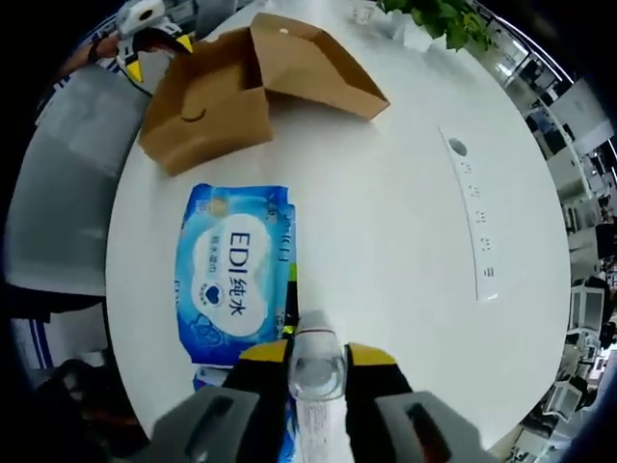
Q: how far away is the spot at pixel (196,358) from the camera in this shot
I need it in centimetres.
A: Close to 15.4 cm.
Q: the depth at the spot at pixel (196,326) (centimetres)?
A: 15.7 cm.
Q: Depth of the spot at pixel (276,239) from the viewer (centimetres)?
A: The depth is 17.7 cm.
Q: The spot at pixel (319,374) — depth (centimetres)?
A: Looks like 8.1 cm.
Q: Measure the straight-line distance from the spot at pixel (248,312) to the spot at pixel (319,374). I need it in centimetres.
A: It comes to 10.5 cm.
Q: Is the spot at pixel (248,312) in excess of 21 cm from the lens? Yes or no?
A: no
